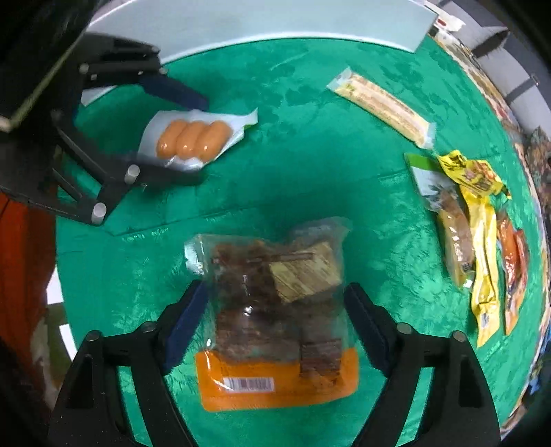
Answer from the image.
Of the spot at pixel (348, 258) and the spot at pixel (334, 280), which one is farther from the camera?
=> the spot at pixel (348, 258)
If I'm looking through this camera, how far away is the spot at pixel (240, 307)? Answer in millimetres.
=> 122 millimeters
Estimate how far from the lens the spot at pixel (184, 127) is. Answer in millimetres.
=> 139 millimeters
